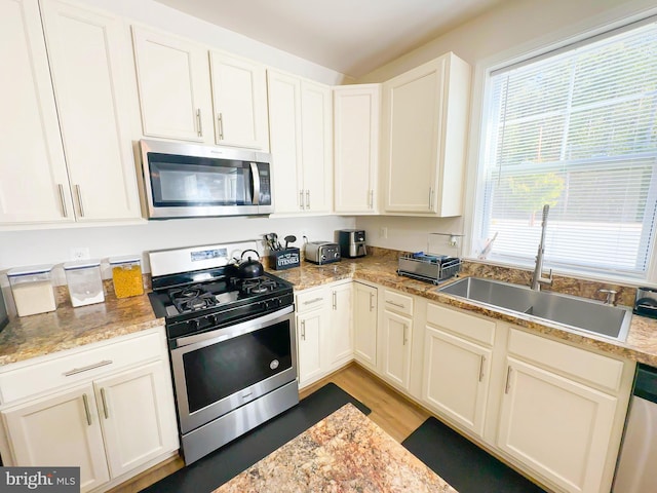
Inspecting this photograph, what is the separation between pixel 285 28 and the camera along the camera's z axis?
1959mm

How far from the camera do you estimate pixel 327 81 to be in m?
2.60

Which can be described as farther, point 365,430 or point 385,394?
point 385,394

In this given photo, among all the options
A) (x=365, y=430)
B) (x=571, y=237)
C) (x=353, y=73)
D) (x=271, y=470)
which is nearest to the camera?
(x=271, y=470)

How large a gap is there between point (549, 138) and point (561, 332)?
1.24 meters

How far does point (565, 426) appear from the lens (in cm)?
125

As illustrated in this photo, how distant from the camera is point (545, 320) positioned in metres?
1.30

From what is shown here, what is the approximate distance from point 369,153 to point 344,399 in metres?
2.02

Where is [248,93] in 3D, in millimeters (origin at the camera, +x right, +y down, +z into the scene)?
(-551, -1055, 1847)

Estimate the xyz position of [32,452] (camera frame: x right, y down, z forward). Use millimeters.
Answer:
(-1299, 903, 1170)

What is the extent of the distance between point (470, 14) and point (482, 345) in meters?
2.18

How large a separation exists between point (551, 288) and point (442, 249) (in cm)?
77

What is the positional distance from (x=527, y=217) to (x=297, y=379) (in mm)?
1997

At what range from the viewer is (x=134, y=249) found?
1.79 m

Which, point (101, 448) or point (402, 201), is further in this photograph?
point (402, 201)

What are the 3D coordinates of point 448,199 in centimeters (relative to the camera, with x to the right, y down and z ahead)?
(90, -35, 200)

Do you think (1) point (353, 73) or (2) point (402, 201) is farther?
(1) point (353, 73)

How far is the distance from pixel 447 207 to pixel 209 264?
184 centimetres

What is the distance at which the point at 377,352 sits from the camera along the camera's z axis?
2.15m

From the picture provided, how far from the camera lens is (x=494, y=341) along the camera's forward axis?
1452 mm

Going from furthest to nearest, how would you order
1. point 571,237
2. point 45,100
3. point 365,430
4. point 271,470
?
point 571,237
point 45,100
point 365,430
point 271,470

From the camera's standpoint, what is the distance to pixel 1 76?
118cm

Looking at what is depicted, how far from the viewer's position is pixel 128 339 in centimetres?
130
